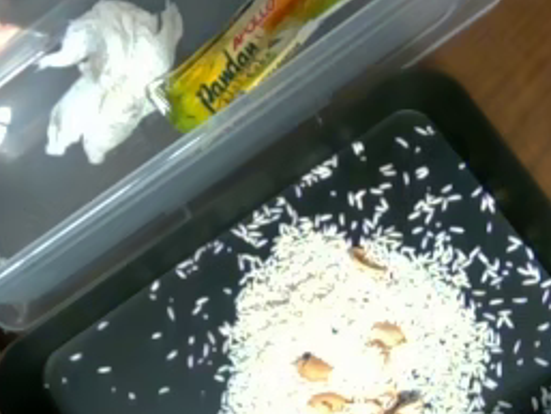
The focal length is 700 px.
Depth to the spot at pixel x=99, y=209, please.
Around 27.8 cm.
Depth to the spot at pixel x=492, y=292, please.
Around 35.1 cm.
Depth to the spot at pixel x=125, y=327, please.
Around 36.7 cm.
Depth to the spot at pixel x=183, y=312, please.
Around 36.4 cm.
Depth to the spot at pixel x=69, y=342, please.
Around 36.7 cm.
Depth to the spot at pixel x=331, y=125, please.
Around 36.6 cm.
